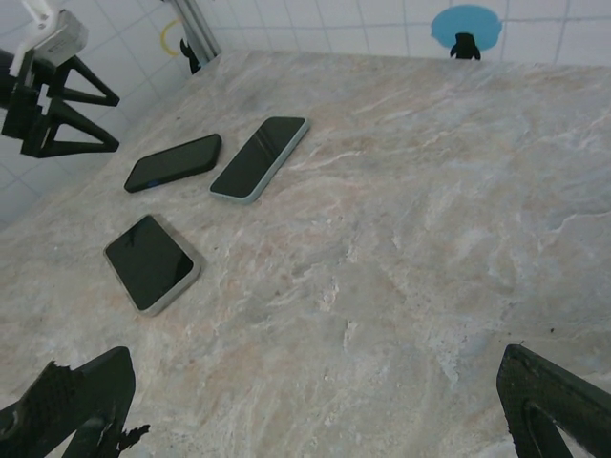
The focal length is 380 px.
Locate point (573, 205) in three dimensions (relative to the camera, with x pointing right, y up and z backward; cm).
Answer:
(21.1, 1.9, -29.6)

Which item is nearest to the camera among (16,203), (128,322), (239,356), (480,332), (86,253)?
(480,332)

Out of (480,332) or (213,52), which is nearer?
(480,332)

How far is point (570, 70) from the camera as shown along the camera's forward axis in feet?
1.306

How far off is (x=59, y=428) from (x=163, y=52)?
85.5 centimetres

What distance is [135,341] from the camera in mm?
359

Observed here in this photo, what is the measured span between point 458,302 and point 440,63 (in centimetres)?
35.2

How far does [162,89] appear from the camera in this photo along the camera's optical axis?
795 millimetres

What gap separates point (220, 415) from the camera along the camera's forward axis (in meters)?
0.283

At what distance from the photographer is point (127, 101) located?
750 millimetres

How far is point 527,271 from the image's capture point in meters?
0.275

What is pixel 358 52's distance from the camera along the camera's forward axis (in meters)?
0.594

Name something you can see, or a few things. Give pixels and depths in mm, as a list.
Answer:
- grey-cased phone (153,262): 406 mm
- green-cased phone (260,157): 467 mm
- black phone (172,162): 539 mm

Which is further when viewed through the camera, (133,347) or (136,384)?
(133,347)

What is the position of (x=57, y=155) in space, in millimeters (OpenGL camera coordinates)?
(-268, 79, -394)

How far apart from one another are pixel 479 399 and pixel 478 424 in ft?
0.048

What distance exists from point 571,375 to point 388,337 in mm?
212

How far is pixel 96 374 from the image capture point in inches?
3.12
